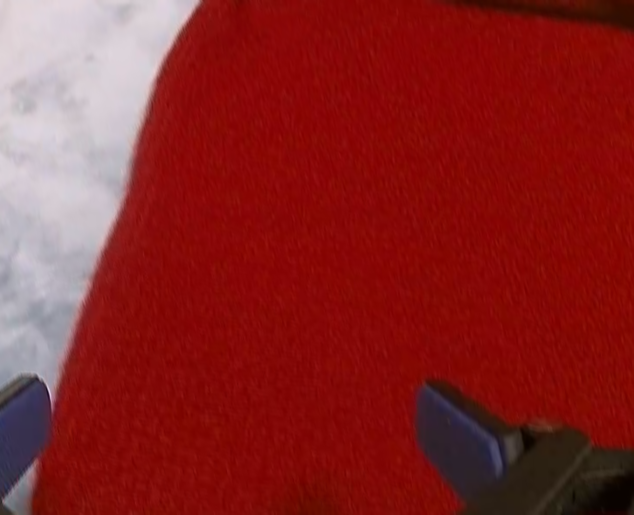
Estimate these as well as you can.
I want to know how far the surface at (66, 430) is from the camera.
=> 21.5 centimeters
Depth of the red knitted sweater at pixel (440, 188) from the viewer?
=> 31.8 centimeters
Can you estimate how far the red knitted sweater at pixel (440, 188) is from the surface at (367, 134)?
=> 4.7 centimeters
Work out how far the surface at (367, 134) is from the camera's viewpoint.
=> 33.0 centimeters
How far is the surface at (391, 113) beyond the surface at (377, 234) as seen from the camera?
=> 4.7 centimeters
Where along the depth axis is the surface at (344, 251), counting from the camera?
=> 28.7 centimeters
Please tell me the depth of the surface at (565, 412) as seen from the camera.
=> 26.2 centimeters
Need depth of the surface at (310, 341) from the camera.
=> 25.9 centimeters
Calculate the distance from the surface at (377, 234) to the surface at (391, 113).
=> 8.2 centimeters
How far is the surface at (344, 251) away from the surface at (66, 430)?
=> 14.0 centimeters
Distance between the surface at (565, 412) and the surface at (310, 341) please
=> 11.6 centimeters
